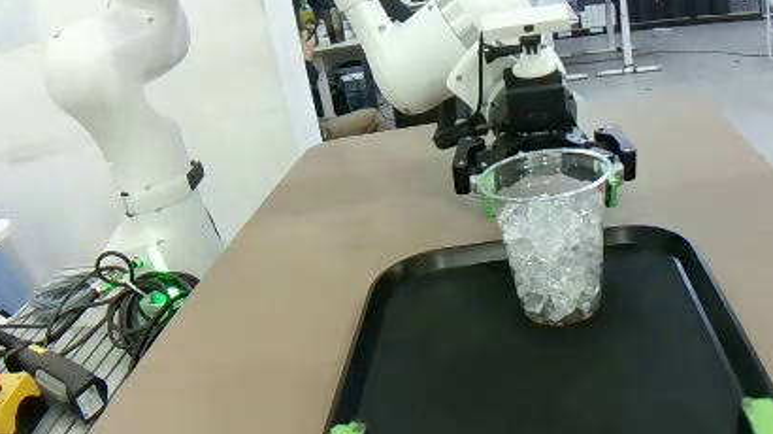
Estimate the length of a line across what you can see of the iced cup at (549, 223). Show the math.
Actual span ~ 13.5 cm
Edge pixels: (549, 150), (549, 323)
Span in pixels = 323 - 150 = 173 px
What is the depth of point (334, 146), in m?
1.025
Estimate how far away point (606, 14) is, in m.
5.495
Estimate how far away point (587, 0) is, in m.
5.447
